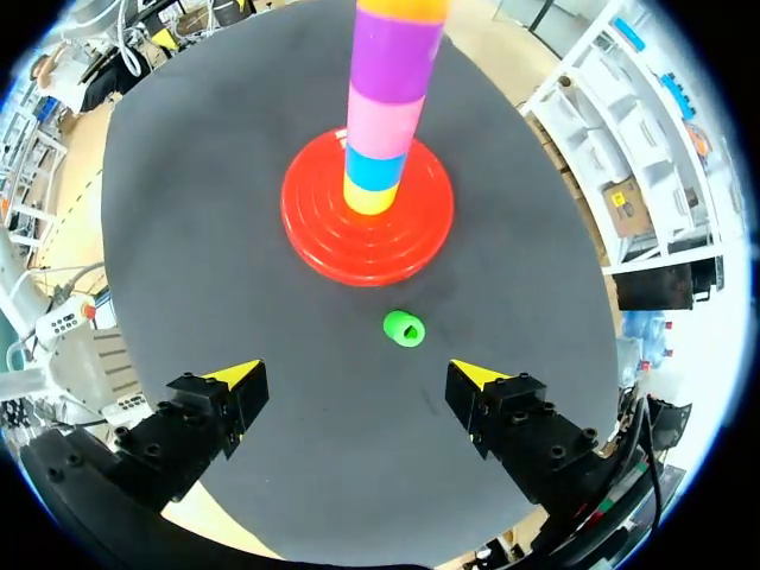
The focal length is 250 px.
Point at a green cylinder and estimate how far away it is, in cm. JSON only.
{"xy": [405, 327], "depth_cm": 18.1}
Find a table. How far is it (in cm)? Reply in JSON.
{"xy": [190, 238], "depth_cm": 23.4}
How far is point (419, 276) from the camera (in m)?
0.239
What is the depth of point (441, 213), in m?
0.226
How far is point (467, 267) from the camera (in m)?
0.242
